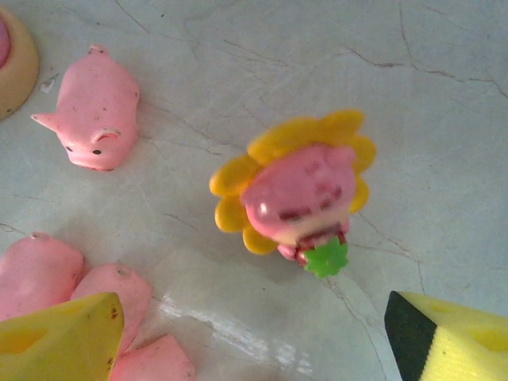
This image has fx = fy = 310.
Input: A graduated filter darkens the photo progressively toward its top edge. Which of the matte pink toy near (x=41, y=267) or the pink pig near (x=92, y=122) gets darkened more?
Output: the pink pig
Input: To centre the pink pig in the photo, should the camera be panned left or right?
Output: left
